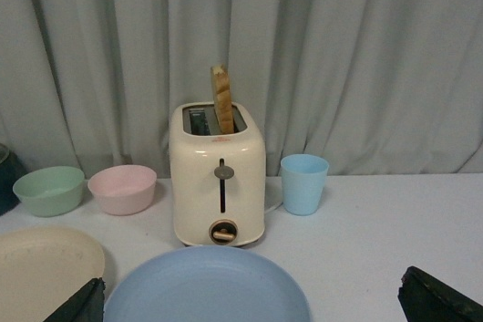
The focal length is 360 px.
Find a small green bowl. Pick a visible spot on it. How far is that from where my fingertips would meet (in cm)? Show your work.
Where the fingertips would meet: at (236, 280), depth ≈ 10.0 cm
Small green bowl: at (60, 196), depth ≈ 60.3 cm
Forward = object depth − fingertip depth = 60.3 − 10.0 = 50.3 cm
Right of the fingertips ≈ -25.4 cm
Down from the fingertips ≈ -2.6 cm
Total distance = √(forward² + right² + down²) = √(50.3² + (-25.4)² + (-2.6)²) = 56.4 cm
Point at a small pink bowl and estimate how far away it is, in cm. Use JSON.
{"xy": [128, 199], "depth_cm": 59.4}
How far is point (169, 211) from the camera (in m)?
0.623
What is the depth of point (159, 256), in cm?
47.3
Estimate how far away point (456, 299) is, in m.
0.080
